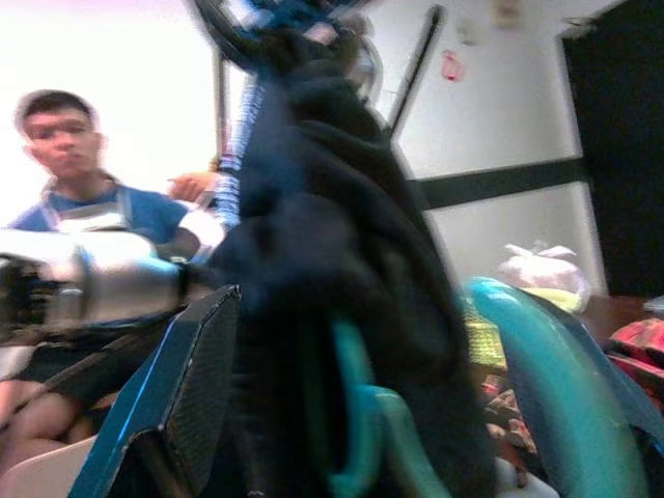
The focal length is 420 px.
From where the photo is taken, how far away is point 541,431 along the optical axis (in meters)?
0.08

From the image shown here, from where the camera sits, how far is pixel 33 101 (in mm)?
944

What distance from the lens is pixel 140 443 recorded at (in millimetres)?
64

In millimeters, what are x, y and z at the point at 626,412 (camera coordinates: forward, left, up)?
(67, -47, -27)

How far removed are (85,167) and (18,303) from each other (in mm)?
844

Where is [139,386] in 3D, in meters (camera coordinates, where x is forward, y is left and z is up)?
(0.073, 0.034, -0.025)

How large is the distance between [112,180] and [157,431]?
1057mm

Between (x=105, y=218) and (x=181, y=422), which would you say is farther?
(x=105, y=218)

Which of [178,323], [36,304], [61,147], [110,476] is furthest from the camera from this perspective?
[61,147]

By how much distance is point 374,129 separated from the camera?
0.708 feet

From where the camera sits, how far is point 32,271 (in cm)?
24.7

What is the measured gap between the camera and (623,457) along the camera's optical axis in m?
0.06

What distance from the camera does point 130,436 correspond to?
0.07 meters

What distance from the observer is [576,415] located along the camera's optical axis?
0.07m

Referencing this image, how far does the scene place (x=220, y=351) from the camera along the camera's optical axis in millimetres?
91

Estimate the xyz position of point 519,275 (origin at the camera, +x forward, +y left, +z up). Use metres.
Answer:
(1.025, -0.458, -0.078)

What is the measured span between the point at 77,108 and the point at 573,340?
112.9 cm

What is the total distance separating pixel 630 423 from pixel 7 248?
0.30 metres

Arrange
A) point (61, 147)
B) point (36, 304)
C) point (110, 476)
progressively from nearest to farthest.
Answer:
point (110, 476) < point (36, 304) < point (61, 147)

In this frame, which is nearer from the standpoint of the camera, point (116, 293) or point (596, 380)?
point (596, 380)

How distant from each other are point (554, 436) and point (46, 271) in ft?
0.91

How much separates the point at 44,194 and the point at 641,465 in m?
1.17

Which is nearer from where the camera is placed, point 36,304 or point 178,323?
point 178,323
